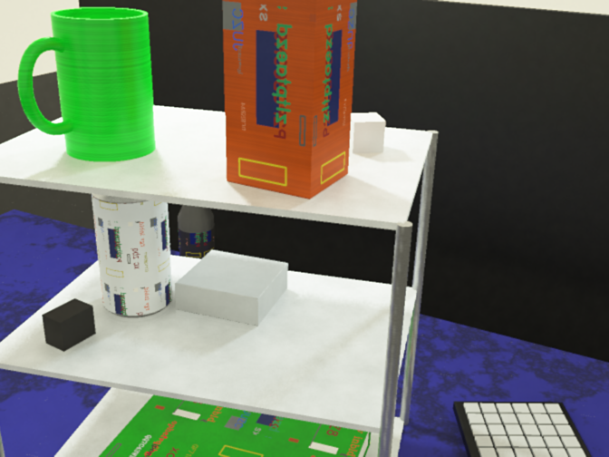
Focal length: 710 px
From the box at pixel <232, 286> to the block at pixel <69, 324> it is 14.7 centimetres.
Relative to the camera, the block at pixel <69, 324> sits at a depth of 61.7 centimetres.
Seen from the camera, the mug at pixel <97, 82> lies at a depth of 53.9 centimetres.
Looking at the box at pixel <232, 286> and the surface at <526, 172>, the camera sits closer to the box at pixel <232, 286>.
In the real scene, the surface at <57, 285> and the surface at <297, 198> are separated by 70.2 centimetres, point to point.
